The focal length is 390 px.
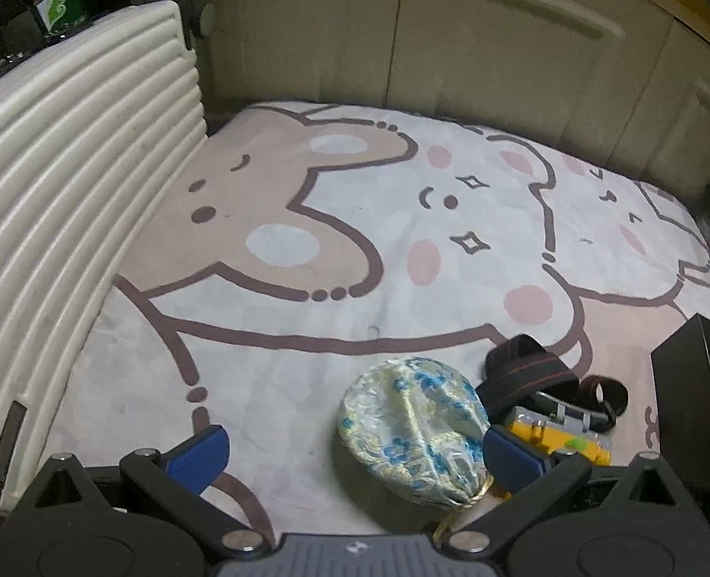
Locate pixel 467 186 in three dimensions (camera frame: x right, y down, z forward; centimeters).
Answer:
(11.8, -11.1, 38.7)

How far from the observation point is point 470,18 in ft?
1.230

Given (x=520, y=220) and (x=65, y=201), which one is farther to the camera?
(x=520, y=220)

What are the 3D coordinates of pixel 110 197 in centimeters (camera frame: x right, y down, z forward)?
(-21.7, -8.9, 28.7)

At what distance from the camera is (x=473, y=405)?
0.678 feet

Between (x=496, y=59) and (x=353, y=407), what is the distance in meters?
0.462

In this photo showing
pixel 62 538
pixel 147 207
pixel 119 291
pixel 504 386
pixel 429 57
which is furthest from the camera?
pixel 429 57

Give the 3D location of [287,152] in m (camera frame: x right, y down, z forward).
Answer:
(-0.075, -0.154, 0.407)

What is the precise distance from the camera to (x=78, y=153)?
23.2 centimetres

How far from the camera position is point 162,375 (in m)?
0.240

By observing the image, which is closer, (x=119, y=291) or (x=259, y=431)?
(x=259, y=431)

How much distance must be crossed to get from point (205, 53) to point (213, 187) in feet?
0.841

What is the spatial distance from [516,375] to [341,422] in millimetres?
108

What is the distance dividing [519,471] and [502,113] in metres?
0.504

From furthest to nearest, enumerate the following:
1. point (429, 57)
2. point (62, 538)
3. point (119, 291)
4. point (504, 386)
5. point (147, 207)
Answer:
point (429, 57) → point (147, 207) → point (119, 291) → point (504, 386) → point (62, 538)

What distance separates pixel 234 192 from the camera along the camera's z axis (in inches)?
14.23

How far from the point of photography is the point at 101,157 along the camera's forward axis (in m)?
0.261

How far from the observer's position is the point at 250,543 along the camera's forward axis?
0.172 feet

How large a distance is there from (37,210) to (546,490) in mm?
319

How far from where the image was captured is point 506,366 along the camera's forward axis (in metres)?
0.228

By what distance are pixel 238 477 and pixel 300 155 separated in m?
0.328

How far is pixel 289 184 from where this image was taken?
1.213 feet
